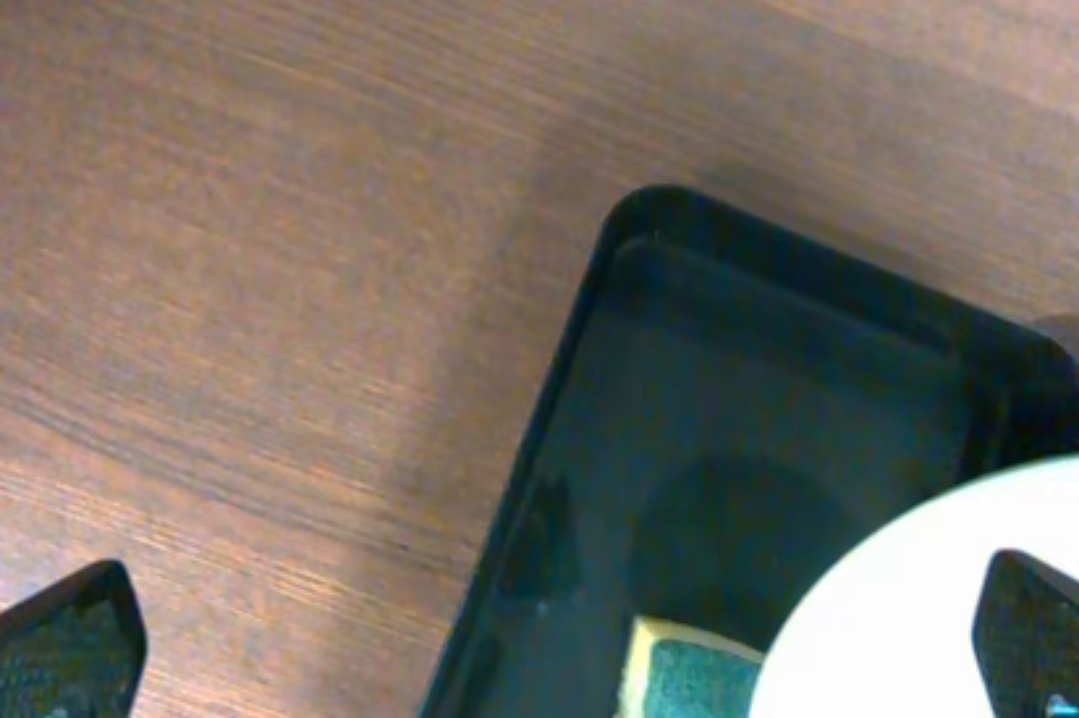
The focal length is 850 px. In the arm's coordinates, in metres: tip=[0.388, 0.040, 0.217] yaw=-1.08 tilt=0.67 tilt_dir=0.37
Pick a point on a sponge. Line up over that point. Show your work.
Sponge: pixel (687, 677)
Where the gripper would land: (502, 521)
Error right in the picture ≈ 0.062 m
Error up in the picture ≈ -0.049 m
Picture right, in the arm's axes = (cos(yaw), sin(yaw)) = (cos(-1.08), sin(-1.08)) = (0.471, -0.882)
Picture up, in the arm's axes = (-sin(yaw), cos(yaw)) = (0.882, 0.471)
Move = error right × picture right + error up × picture up = 0.062 × (0.471, -0.882) + (-0.049) × (0.882, 0.471) = (-0.014, -0.078) m
New position = tip + move = (0.388, 0.040) + (-0.014, -0.078) = (0.374, -0.038) m
Length of the move = √((-0.014)² + (-0.078)²) = 0.079 m
Already lined up (within 0.02 m)? 0.079 ≥ 0.02, so no
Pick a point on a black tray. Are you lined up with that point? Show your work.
Black tray: pixel (781, 394)
Where the gripper would land: (502, 521)
Error right in the picture ≈ 0.108 m
Error up in the picture ≈ 0.049 m
Picture right, in the arm's axes = (cos(yaw), sin(yaw)) = (cos(-1.08), sin(-1.08)) = (0.471, -0.882)
Picture up, in the arm's axes = (-sin(yaw), cos(yaw)) = (0.882, 0.471)
Move = error right × picture right + error up × picture up = 0.108 × (0.471, -0.882) + 0.049 × (0.882, 0.471) = (0.094, -0.072) m
New position = tip + move = (0.388, 0.040) + (0.094, -0.072) = (0.482, -0.032) m
Length of the move = √(0.094² + (-0.072)²) = 0.118 m
Lined up (within 0.02 m)? 0.118 ≥ 0.02, so no
